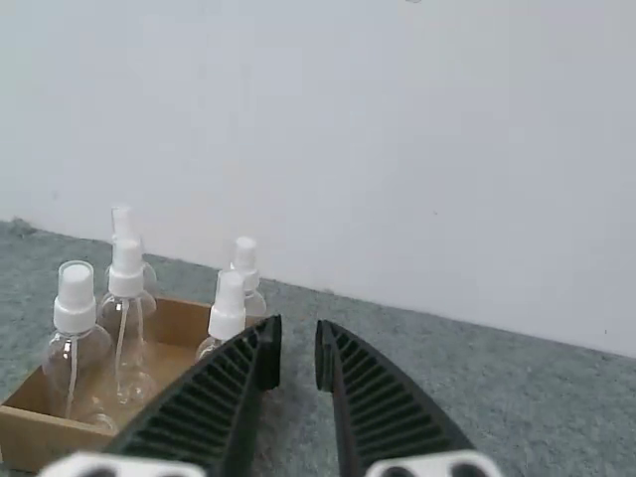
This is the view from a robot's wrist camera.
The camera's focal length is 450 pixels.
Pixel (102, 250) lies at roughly 55.6cm from the camera.
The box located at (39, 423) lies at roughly 28.4cm from the camera.
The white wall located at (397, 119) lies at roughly 44.6cm from the camera.
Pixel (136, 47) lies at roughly 48.0cm from the camera.
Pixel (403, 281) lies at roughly 52.7cm from the camera.
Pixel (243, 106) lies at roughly 48.2cm from the camera.
